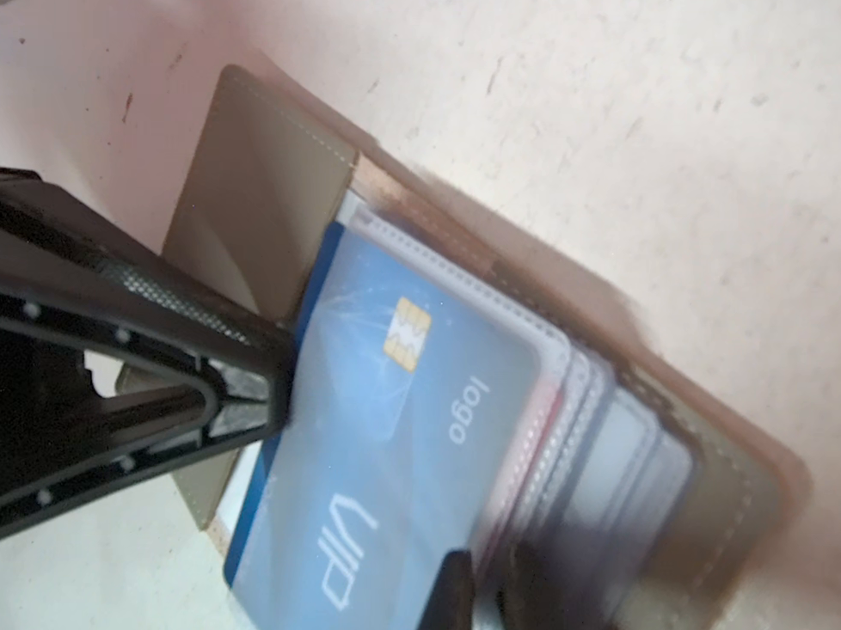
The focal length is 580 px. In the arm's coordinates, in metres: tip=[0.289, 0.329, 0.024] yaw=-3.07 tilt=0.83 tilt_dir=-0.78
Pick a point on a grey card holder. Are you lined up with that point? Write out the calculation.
Grey card holder: pixel (724, 538)
Going straight down, the gripper lands at: (522, 557)
Offset right in the image ≈ 0.036 m
Offset up in the image ≈ 0.009 m
Image right, in the arm's axes = (cos(yaw), sin(yaw)) = (cos(-3.07), sin(-3.07)) = (-0.997, -0.072)
Image up, in the arm's axes = (-sin(yaw), cos(yaw)) = (0.072, -0.997)
Move = offset right × image right + offset up × image up = 0.036 × (-0.997, -0.072) + 0.009 × (0.072, -0.997) = (-0.035, -0.012) m
Target = tip + move = (0.289, 0.329) + (-0.035, -0.012) = (0.254, 0.317) m
Distance to move = √((-0.035)² + (-0.012)²) = 0.037 m
Lined up (within 0.02 m)? 0.037 ≥ 0.02, so no
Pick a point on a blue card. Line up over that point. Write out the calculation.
Blue card: pixel (402, 451)
Going straight down, the gripper lands at: (522, 557)
Offset right in the image ≈ -0.018 m
Offset up in the image ≈ 0.017 m
Image right, in the arm's axes = (cos(yaw), sin(yaw)) = (cos(-3.07), sin(-3.07)) = (-0.997, -0.072)
Image up, in the arm's axes = (-sin(yaw), cos(yaw)) = (0.072, -0.997)
Move = offset right × image right + offset up × image up = -0.018 × (-0.997, -0.072) + 0.017 × (0.072, -0.997) = (0.019, -0.016) m
Target = tip + move = (0.289, 0.329) + (0.019, -0.016) = (0.308, 0.313) m
Distance to move = √(0.019² + (-0.016)²) = 0.025 m
Lined up before moving (within 0.02 m)? 0.025 ≥ 0.02, so no
